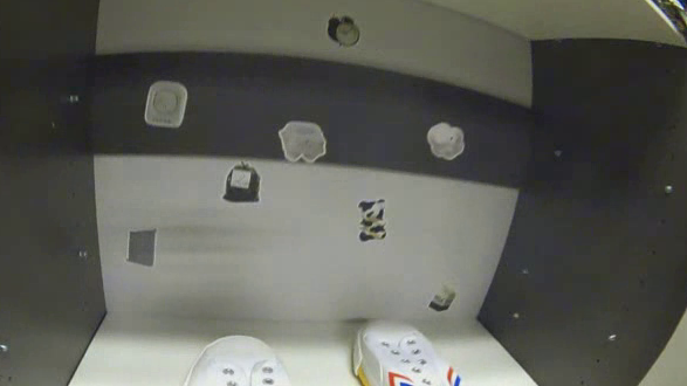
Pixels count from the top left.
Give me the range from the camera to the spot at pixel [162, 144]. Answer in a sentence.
It's 12.7 inches away.

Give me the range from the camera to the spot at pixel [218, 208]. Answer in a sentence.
It's 14.0 inches away.

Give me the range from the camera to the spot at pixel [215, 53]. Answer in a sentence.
It's 12.6 inches away.

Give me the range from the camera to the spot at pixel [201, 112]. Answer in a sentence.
It's 13.0 inches away.

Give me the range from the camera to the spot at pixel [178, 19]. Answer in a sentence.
It's 11.9 inches away.

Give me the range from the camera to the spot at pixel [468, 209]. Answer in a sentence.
It's 17.6 inches away.

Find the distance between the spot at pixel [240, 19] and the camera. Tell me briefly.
Approximately 12.7 inches.

